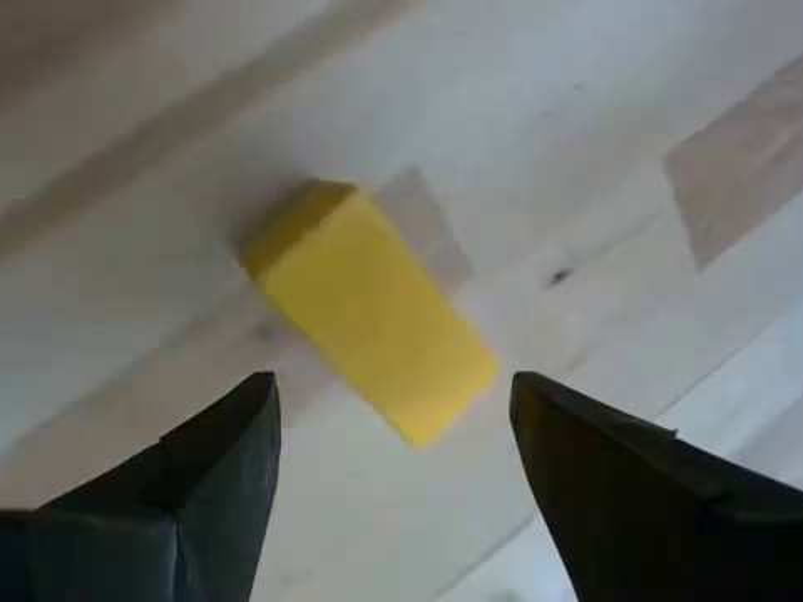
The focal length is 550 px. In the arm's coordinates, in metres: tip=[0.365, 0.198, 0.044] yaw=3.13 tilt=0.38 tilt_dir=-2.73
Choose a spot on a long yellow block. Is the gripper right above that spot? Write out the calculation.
Long yellow block: at (337, 273)
Spot straight below the gripper: (376, 370)
Error right in the image ≈ -0.009 m
Error up in the image ≈ 0.023 m
Image right, in the arm's axes = (cos(yaw), sin(yaw)) = (cos(3.13), sin(3.13)) = (-1.000, 0.012)
Image up, in the arm's axes = (-sin(yaw), cos(yaw)) = (-0.012, -1.000)
Move = error right × image right + error up × image up = -0.009 × (-1.000, 0.012) + 0.023 × (-0.012, -1.000) = (0.009, -0.023) m
Goal = tip + move = (0.365, 0.198) + (0.009, -0.023) = (0.374, 0.175) m
Length of the move = √(0.009² + (-0.023)²) = 0.025 m
Lined up (within 0.02 m)? 0.025 ≥ 0.02, so no
